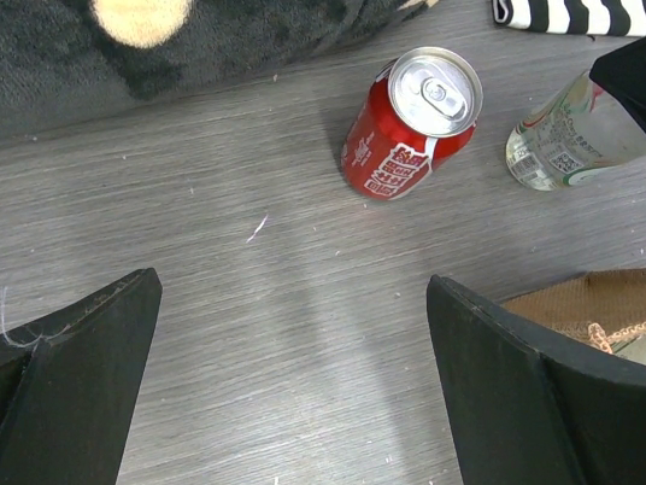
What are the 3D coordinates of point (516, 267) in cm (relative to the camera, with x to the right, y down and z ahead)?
(14.9, 1.9, 37.2)

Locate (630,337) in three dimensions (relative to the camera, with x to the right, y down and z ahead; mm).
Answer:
(132, 41, 209)

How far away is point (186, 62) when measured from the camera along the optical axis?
0.794 feet

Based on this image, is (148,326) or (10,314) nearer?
(148,326)

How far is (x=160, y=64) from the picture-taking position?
0.773 feet

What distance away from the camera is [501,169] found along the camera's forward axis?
15.18 inches

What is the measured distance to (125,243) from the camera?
328 millimetres

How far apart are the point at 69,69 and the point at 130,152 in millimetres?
128

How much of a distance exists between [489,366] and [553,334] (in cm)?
1.5

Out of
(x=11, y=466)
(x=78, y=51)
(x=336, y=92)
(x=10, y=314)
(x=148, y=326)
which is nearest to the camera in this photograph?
(x=11, y=466)

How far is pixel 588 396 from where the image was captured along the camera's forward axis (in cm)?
7.1

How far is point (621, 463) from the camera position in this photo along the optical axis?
0.07 m

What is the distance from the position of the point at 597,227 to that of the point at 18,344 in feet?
1.36

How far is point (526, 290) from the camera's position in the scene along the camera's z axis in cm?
37.0

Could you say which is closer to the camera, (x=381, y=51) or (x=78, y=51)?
(x=78, y=51)

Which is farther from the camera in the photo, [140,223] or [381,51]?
[381,51]

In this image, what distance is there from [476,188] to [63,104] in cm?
29.5

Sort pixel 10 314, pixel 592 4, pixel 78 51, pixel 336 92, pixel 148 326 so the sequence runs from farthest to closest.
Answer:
pixel 592 4
pixel 336 92
pixel 10 314
pixel 78 51
pixel 148 326

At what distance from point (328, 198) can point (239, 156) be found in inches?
2.93

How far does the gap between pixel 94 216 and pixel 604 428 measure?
332mm

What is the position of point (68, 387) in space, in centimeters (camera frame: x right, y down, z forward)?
(-4.9, 2.8, 8.9)

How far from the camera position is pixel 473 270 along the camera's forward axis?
0.37 metres

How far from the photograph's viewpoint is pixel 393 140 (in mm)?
264
